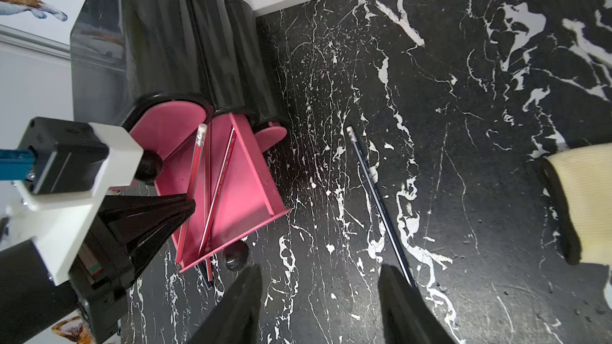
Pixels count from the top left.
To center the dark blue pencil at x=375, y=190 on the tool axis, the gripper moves 6 cm to the right and 8 cm down.
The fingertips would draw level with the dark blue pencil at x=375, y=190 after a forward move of 16 cm.
